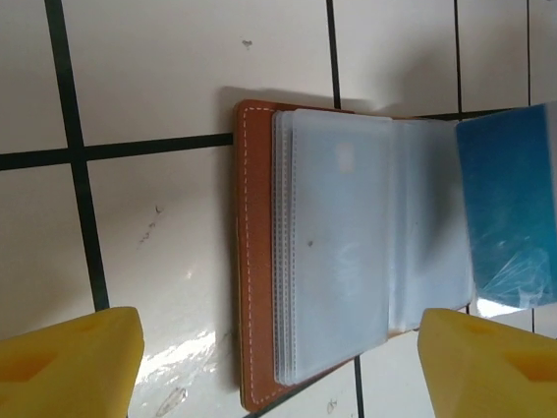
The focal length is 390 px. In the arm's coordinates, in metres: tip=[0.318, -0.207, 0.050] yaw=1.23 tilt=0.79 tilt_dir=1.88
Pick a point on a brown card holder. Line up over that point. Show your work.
Brown card holder: at (260, 388)
Spot straight below the gripper: (201, 288)
Offset right in the picture ≈ 0.018 m
Offset up in the picture ≈ -0.036 m
Picture right, in the arm's axes = (cos(yaw), sin(yaw)) = (cos(1.23), sin(1.23)) = (0.334, 0.942)
Picture up, in the arm's axes = (-sin(yaw), cos(yaw)) = (-0.942, 0.334)
Move = offset right · picture right + offset up · picture up = 0.018 · (0.334, 0.942) + (-0.036) · (-0.942, 0.334) = (0.040, 0.005) m
New position = tip + move = (0.318, -0.207) + (0.040, 0.005) = (0.358, -0.202) m
Distance to move = √(0.040² + 0.005²) = 0.040 m
Already lined up (within 0.02 m)? 0.040 ≥ 0.02, so no
